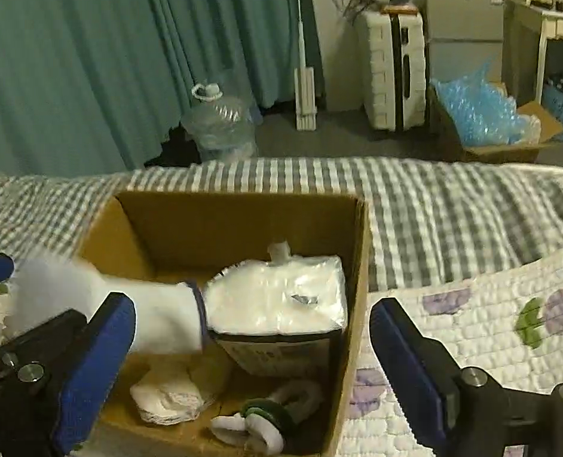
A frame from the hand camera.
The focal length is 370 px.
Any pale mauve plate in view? No.
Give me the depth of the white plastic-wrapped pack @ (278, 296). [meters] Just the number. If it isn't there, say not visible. 0.213
